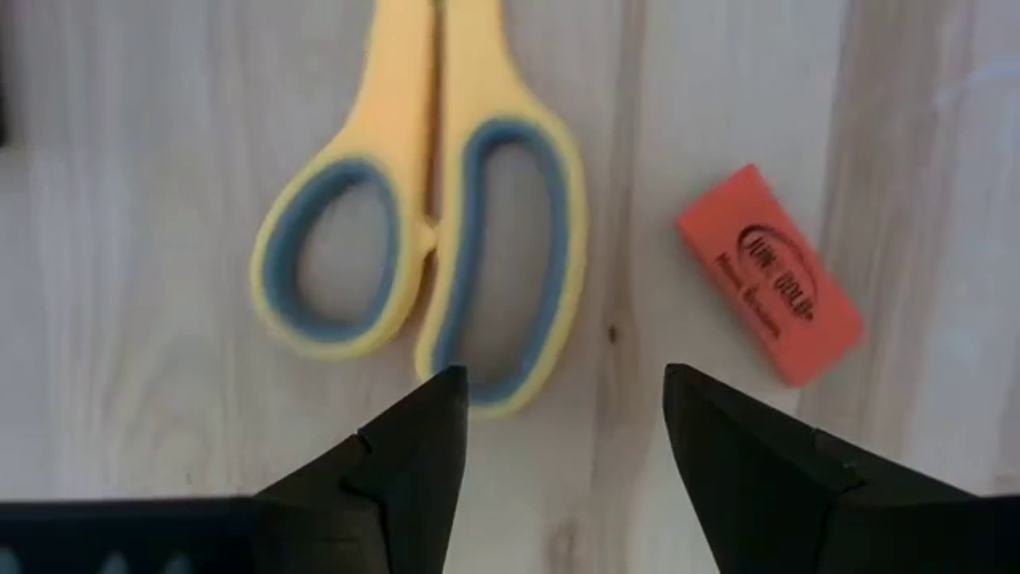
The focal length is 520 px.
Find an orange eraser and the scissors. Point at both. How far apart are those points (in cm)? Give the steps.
Orange eraser: at (745, 239), depth: about 11.1 cm
Scissors: at (376, 153), depth: about 10.9 cm
Gap in the image plane: about 8.1 cm
Depth gap = 11.1 - 10.9 = 0.2 cm
Total distance = sqrt(gap in the image plane^2 + depth gap^2) = sqrt(8.1^2 + 0.2^2) = 8.1 cm
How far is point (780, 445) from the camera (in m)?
0.068
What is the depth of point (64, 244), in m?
0.126
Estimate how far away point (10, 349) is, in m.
0.130
